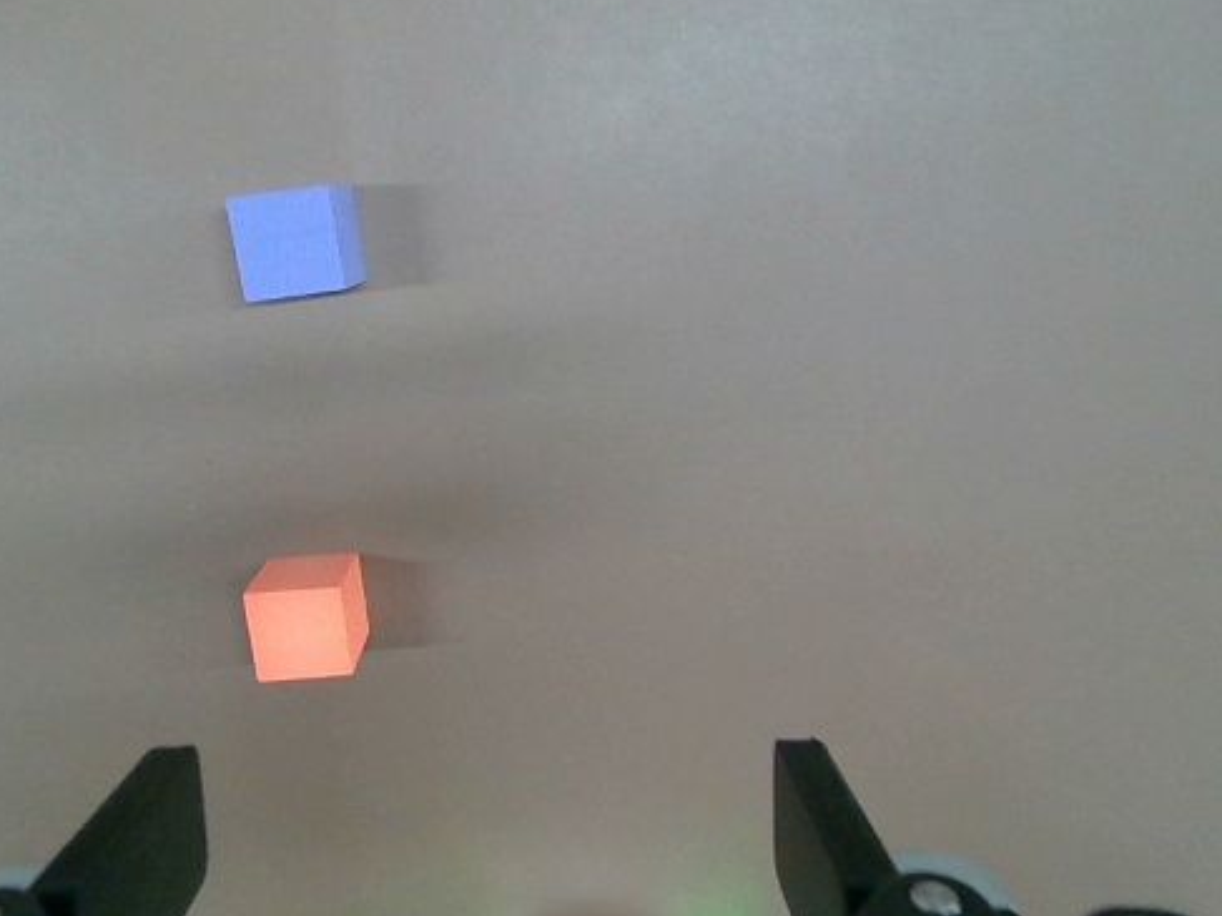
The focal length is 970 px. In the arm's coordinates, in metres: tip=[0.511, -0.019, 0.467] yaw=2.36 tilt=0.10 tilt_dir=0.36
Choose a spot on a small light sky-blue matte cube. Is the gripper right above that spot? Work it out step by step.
Small light sky-blue matte cube: pixel (299, 244)
Where the gripper would land: (560, 344)
Gap right in the picture ≈ -0.147 m
Gap up in the picture ≈ 0.068 m
Picture right, in the arm's axes = (cos(yaw), sin(yaw)) = (cos(2.36), sin(2.36)) = (-0.710, 0.704)
Picture up, in the arm's axes = (-sin(yaw), cos(yaw)) = (-0.704, -0.710)
Move = gap right * picture right + gap up * picture up = -0.147 * (-0.710, 0.704) + 0.068 * (-0.704, -0.710) = (0.056, -0.152) m
New position = tip + move = (0.511, -0.019) + (0.056, -0.152) = (0.567, -0.171) m
Distance to move = sqrt(0.056^2 + (-0.152)^2) = 0.162 m
Lined up (within 0.02 m)? 0.162 >= 0.02, so no
